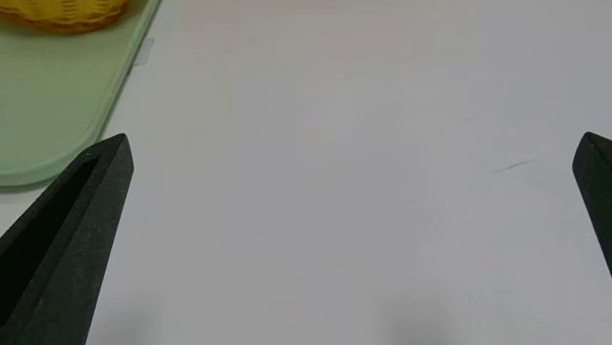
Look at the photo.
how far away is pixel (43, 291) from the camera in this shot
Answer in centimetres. Somewhere near 8.2 cm.
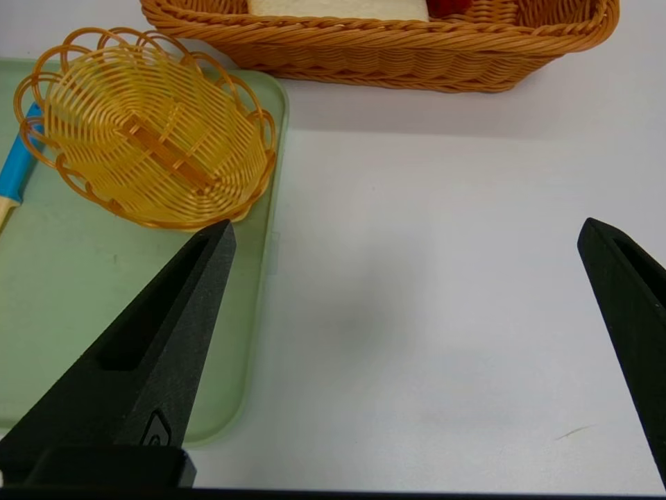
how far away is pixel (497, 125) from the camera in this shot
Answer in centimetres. Somewhere near 33.6 cm.
